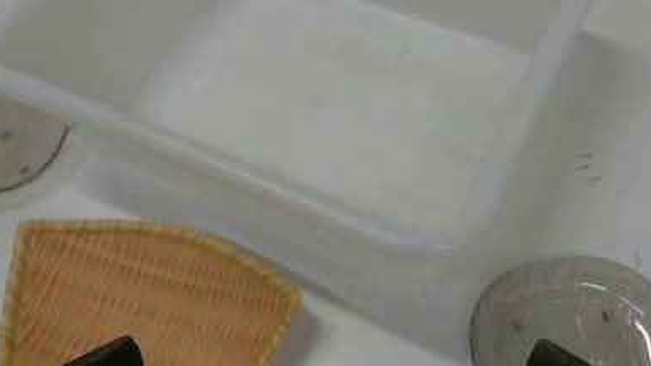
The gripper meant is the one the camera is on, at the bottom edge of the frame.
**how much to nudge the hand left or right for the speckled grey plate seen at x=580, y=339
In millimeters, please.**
right by 162

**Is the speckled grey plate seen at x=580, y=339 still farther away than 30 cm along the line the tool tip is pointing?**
No.

